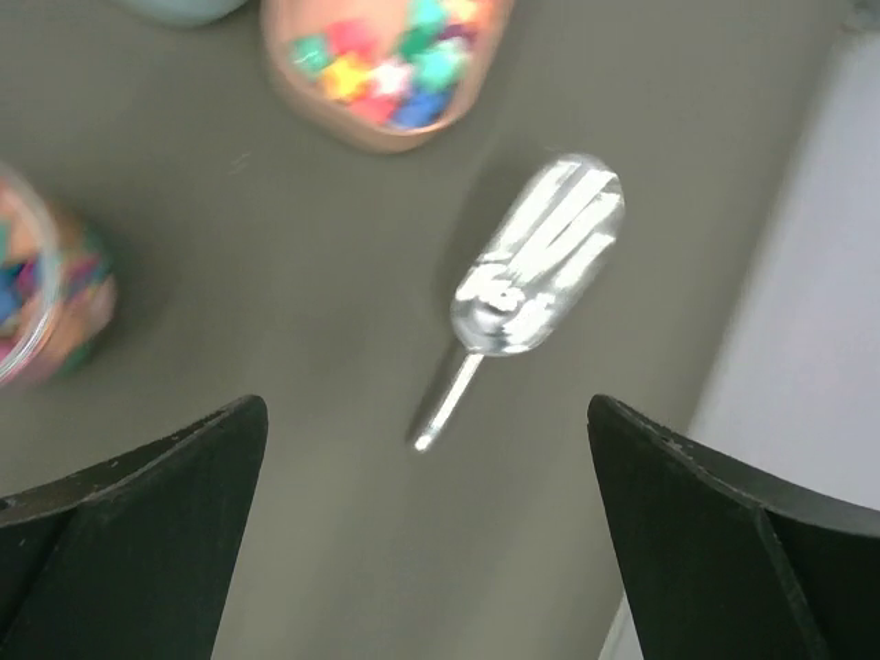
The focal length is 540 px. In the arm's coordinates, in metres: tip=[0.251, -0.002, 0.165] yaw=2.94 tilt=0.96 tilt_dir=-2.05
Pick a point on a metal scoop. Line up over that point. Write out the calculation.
Metal scoop: pixel (554, 239)
Going straight down, the gripper lands at: (324, 381)
Offset right in the picture ≈ 0.114 m
Offset up in the picture ≈ 0.077 m
Picture right, in the arm's axes = (cos(yaw), sin(yaw)) = (cos(2.94), sin(2.94)) = (-0.980, 0.200)
Picture up, in the arm's axes = (-sin(yaw), cos(yaw)) = (-0.200, -0.980)
Move = offset right × picture right + offset up × picture up = 0.114 × (-0.980, 0.200) + 0.077 × (-0.200, -0.980) = (-0.127, -0.053) m
Goal = tip + move = (0.251, -0.002) + (-0.127, -0.053) = (0.124, -0.055) m
Length of the move = √((-0.127)² + (-0.053)²) = 0.138 m
Lined up before the move (within 0.02 m)? 0.138 ≥ 0.02, so no
